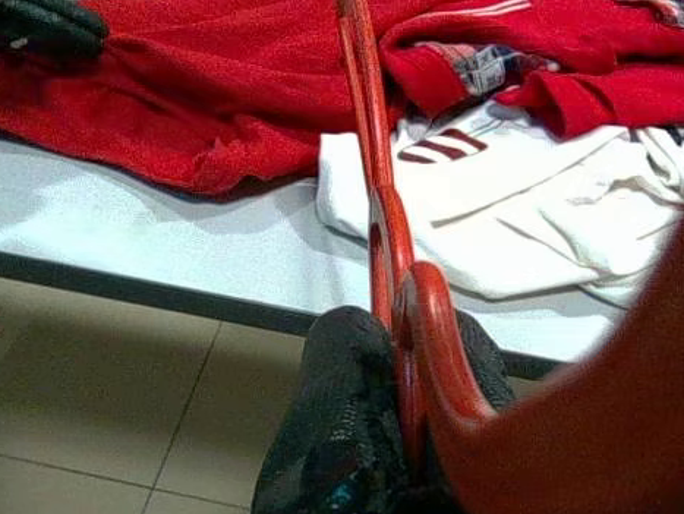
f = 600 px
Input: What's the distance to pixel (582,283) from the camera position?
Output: Somewhere near 27.5 cm.
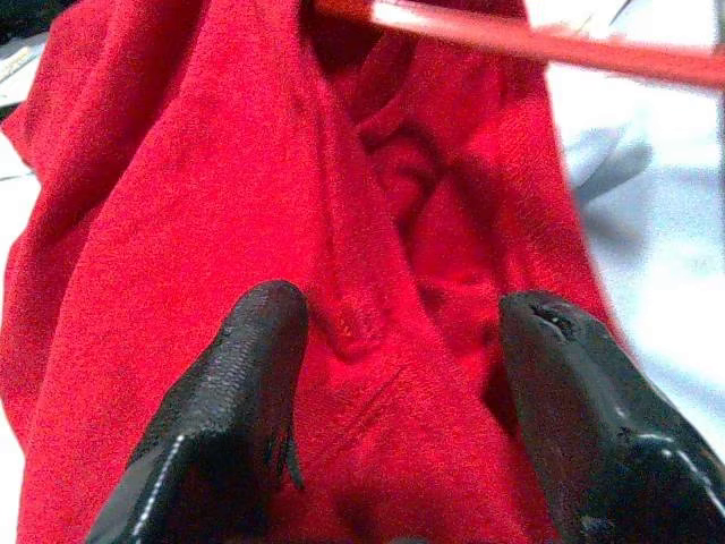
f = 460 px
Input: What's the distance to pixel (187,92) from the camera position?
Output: Somewhere near 13.2 cm.
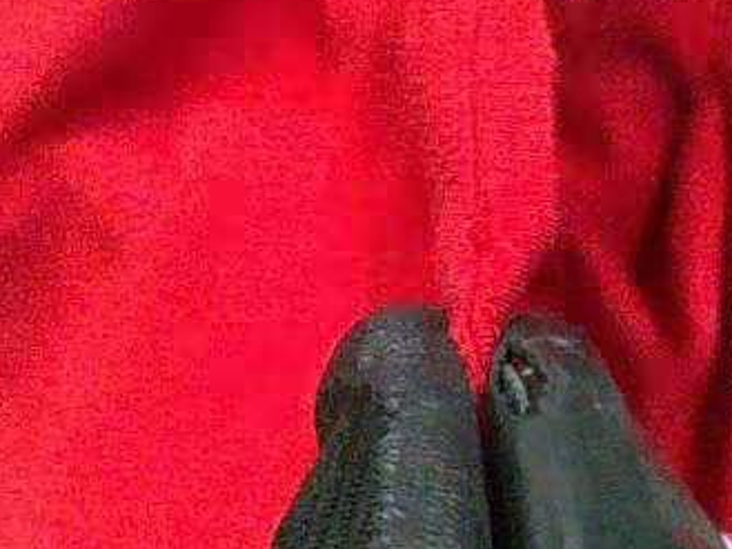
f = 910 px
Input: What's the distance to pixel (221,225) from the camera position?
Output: Somewhere near 14.1 cm.
